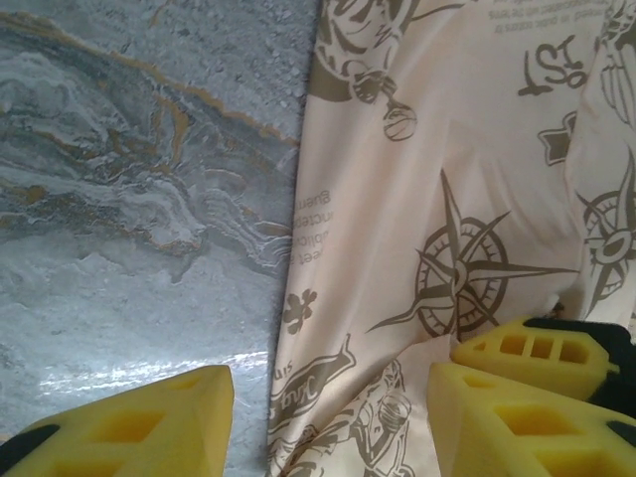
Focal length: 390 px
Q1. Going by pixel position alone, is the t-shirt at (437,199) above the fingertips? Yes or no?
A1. Yes

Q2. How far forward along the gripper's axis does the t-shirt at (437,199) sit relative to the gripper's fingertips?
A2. 121 mm

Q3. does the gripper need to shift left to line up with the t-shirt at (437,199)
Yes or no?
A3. No

